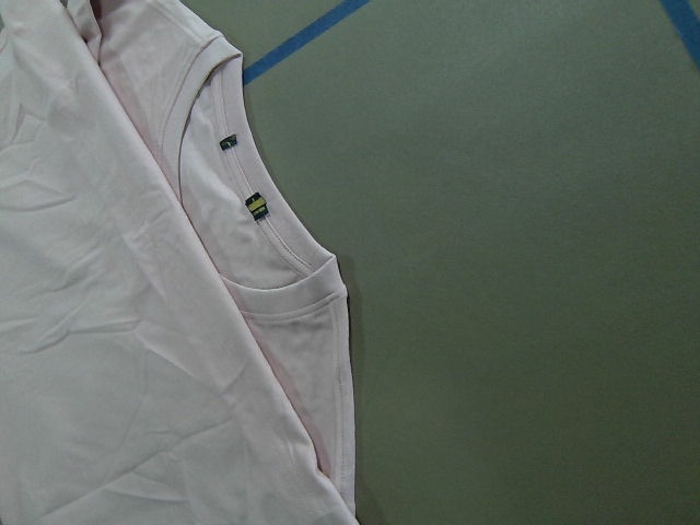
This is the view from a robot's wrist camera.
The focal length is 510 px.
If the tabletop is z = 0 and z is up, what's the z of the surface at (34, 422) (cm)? It's 0.0 cm up.
